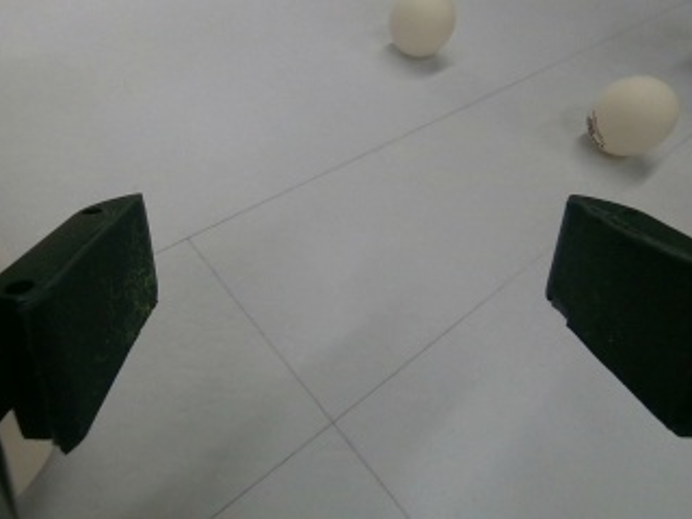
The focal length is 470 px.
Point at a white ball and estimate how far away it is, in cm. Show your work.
Pixel: (632, 120)
Edge pixels: (633, 76), (633, 154)
Size in the image = 154 − 76 = 78 px
Physical size ≈ 3.8 cm
Depth = focal length × physical size ÷ size in the image = 470 × 3.8 ÷ 78 = 22.9 cm
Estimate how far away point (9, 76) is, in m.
0.24
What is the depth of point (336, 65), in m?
0.28
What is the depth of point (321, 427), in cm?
14.8
